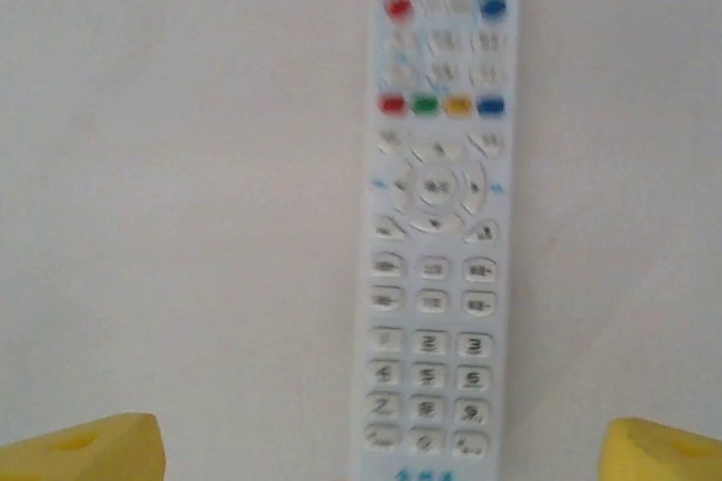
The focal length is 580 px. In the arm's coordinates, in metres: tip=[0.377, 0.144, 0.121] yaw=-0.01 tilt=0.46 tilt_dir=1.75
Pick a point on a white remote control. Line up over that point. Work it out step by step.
White remote control: pixel (429, 349)
Where the gripper would land: (405, 340)
Gap right in the picture ≈ 0.008 m
Gap up in the picture ≈ -0.003 m
Picture right, in the arm's axes = (cos(yaw), sin(yaw)) = (cos(-0.01), sin(-0.01)) = (1.000, -0.010)
Picture up, in the arm's axes = (-sin(yaw), cos(yaw)) = (0.010, 1.000)
Move = gap right * picture right + gap up * picture up = 0.008 * (1.000, -0.010) + (-0.003) * (0.010, 1.000) = (0.008, -0.003) m
Target = tip + move = (0.377, 0.144) + (0.008, -0.003) = (0.385, 0.141) m
Length of the move = sqrt(0.008^2 + (-0.003)^2) = 0.009 m
Already lined up (within 0.02 m)? 0.009 < 0.02, so yes
